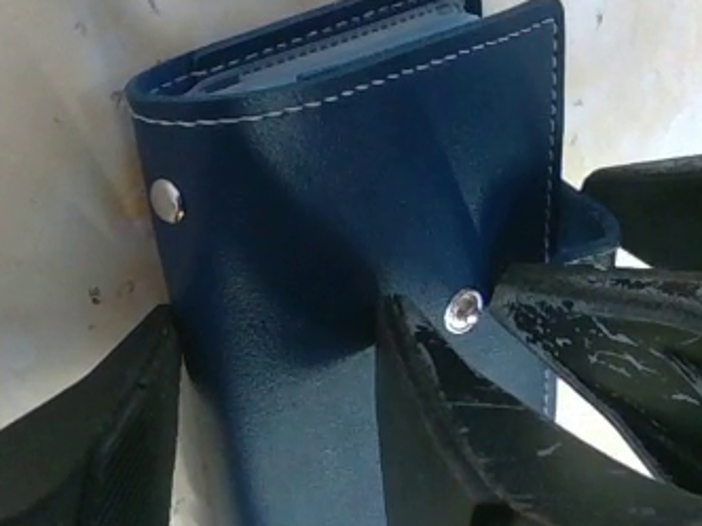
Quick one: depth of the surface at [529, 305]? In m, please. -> Estimated at 0.16 m.
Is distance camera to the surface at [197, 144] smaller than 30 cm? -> Yes.
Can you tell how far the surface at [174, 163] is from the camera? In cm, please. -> Close to 13 cm.
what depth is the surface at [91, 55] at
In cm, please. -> It's about 13 cm away.
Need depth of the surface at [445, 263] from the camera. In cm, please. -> Maybe 16 cm.
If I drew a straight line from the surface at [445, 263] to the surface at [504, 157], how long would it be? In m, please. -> Around 0.02 m, point to point.
